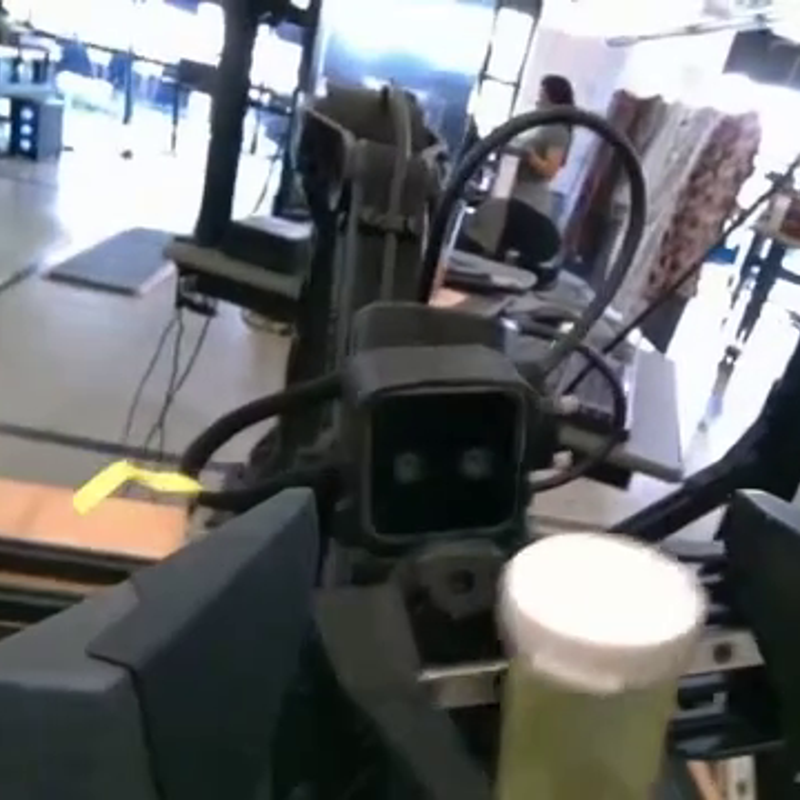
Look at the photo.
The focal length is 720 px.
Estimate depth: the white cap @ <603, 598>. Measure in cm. 9.4 cm
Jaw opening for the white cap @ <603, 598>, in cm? 2.7 cm
